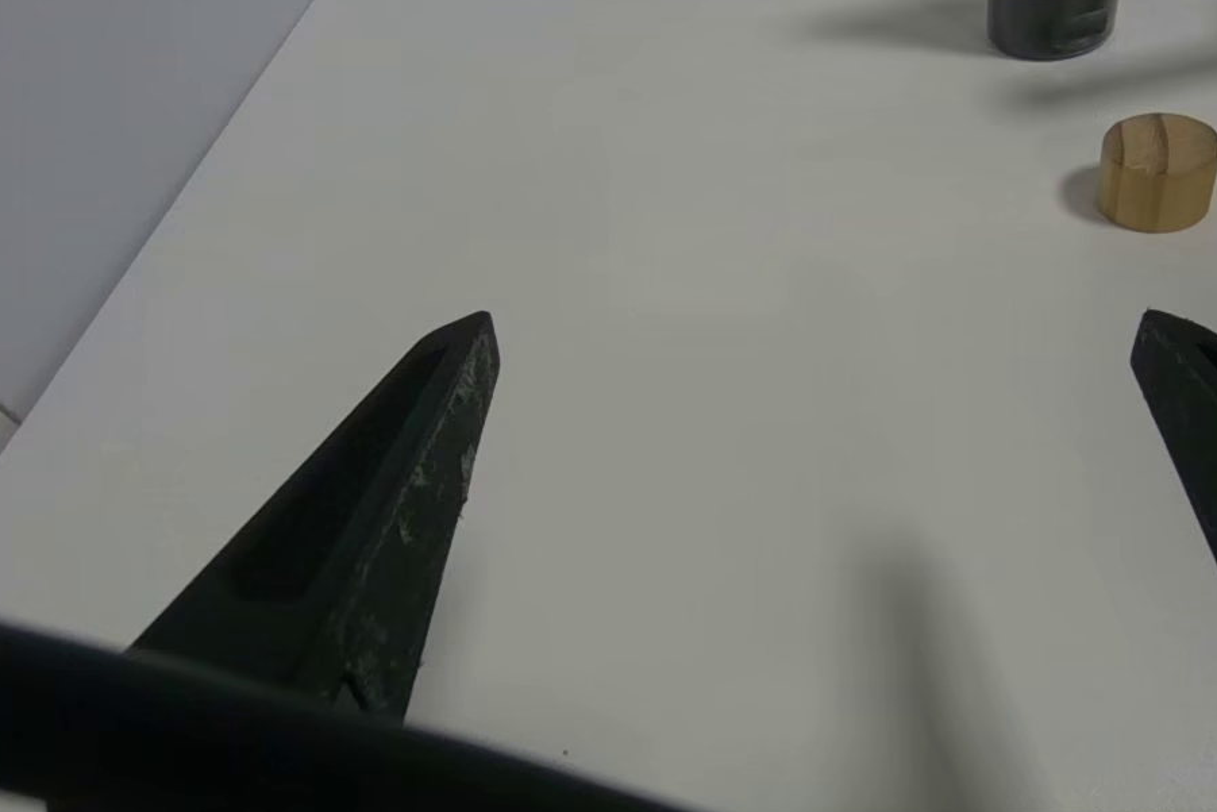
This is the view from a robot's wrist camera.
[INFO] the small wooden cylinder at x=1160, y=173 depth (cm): 24.1
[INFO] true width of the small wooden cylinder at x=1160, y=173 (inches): 1.2
